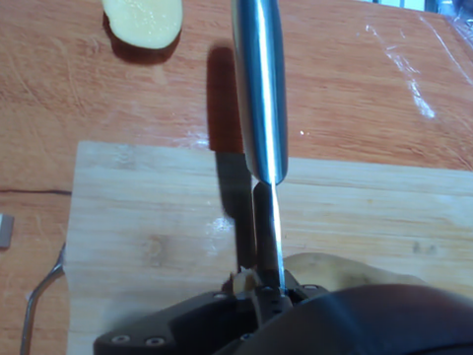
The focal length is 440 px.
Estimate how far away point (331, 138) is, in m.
0.303
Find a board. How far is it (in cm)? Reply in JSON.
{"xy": [410, 220], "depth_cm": 28.1}
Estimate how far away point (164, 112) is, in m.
0.298
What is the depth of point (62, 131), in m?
0.291
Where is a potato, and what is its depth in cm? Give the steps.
Pixel: (145, 20)
Endpoints: (109, 24), (180, 24)
Apparent span = 180 - 109 = 71 px
True span ≈ 4.6 cm
Distance from the camera = focal length · true span / apparent span = 440 · 4.6 / 71 = 28.5 cm
